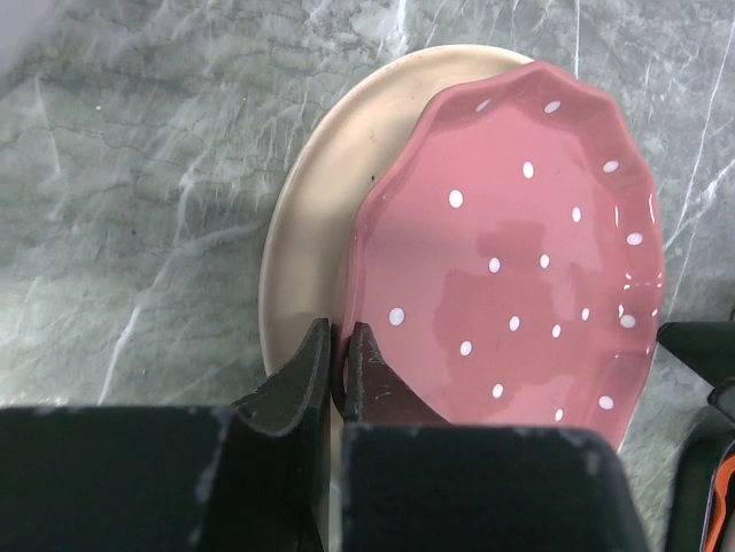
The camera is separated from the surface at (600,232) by 0.222 m.
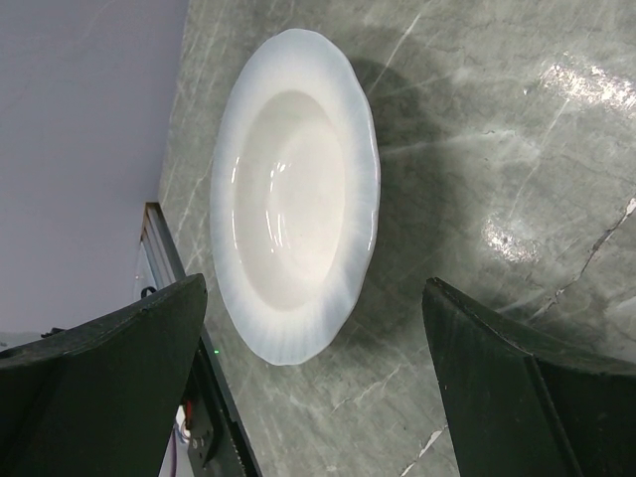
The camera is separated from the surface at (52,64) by 0.459 m.
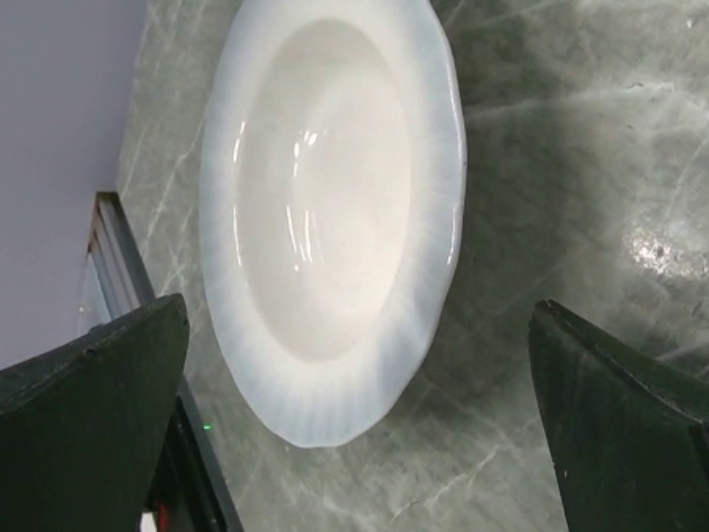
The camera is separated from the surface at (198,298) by 0.413 m.
